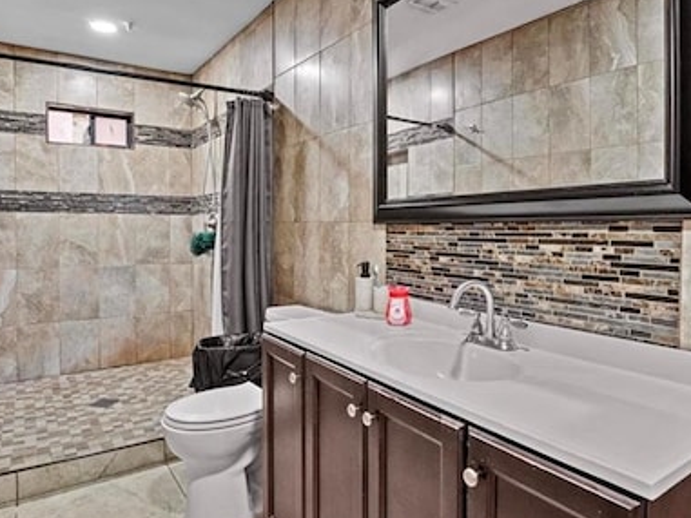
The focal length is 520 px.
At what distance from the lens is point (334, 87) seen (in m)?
2.43

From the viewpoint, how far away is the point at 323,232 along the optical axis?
2558mm

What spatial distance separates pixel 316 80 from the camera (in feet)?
8.46

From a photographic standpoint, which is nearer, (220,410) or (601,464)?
(601,464)

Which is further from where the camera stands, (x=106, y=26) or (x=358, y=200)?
(x=106, y=26)

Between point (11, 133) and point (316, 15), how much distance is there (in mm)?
2581

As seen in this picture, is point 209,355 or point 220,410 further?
point 209,355

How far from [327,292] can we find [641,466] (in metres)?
1.84

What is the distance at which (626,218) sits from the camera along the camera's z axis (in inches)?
47.7

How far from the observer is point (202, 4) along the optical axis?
3056 mm

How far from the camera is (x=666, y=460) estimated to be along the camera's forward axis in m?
0.78

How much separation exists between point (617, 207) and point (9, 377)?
4.11m

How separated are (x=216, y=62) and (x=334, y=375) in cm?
321

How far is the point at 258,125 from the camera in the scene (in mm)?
2912

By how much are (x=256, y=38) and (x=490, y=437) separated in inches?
117

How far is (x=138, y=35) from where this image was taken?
356 cm

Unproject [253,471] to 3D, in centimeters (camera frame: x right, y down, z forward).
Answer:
(-39, 91, 232)

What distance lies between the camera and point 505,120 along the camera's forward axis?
1.55 m

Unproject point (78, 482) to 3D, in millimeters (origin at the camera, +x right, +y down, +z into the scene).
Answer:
(-1229, 1031, 2565)

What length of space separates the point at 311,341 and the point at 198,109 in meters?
3.23

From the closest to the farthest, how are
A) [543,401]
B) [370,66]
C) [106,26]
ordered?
1. [543,401]
2. [370,66]
3. [106,26]

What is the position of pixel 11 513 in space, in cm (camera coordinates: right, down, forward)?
(-141, 107, 238)

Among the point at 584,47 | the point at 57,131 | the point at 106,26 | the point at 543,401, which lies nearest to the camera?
the point at 543,401
